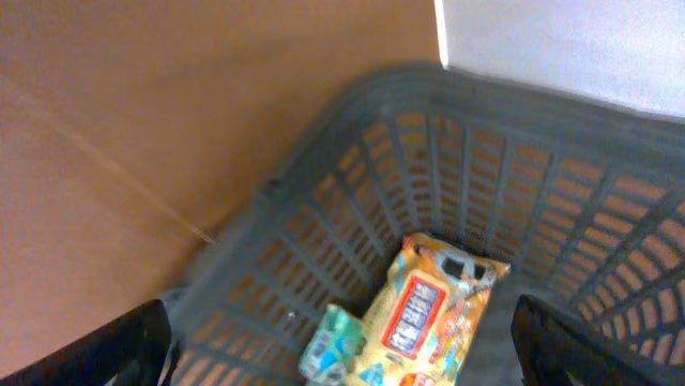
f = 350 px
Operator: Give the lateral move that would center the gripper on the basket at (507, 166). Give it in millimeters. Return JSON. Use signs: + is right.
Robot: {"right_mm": 135}
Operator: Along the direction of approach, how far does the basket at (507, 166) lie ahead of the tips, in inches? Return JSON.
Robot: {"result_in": 7.7}
